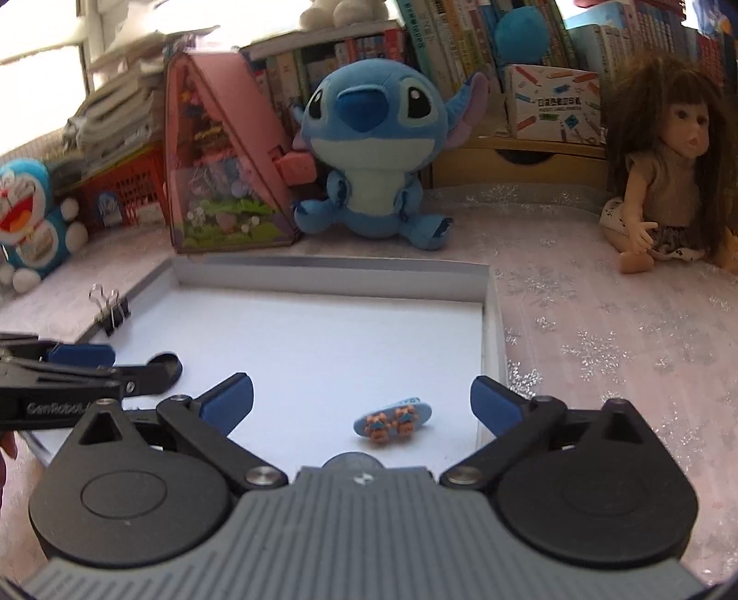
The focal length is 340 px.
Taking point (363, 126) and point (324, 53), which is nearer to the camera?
point (363, 126)

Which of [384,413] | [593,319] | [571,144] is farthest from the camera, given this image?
[571,144]

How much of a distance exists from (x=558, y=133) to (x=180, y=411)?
454 millimetres

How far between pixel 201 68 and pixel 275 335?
285 mm

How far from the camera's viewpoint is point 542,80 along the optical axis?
0.313m

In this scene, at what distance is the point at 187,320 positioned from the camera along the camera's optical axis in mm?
270

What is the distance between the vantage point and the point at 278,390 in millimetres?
200

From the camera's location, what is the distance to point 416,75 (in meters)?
0.284

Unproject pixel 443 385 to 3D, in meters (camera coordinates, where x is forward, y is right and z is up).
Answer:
(0.189, 0.045, -0.053)

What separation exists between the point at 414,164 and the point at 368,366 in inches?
8.16

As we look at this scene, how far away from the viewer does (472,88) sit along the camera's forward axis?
0.318 metres

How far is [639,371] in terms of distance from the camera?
16.7 cm

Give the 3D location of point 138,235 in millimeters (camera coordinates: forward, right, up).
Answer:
(483, -380, 99)

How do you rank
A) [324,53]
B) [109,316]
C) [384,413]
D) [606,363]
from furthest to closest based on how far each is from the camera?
[324,53] → [109,316] → [606,363] → [384,413]

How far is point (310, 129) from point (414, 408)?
0.282 m

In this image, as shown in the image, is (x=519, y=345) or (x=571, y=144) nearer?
(x=519, y=345)

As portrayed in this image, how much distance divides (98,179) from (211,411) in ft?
2.064

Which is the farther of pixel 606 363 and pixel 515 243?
pixel 515 243

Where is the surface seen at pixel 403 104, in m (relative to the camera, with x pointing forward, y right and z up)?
(0.275, 0.035, 0.170)

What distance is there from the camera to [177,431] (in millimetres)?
67

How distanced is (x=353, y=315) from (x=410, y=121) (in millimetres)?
182

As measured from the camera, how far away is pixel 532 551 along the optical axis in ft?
0.117

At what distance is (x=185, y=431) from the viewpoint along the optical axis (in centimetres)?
6.8
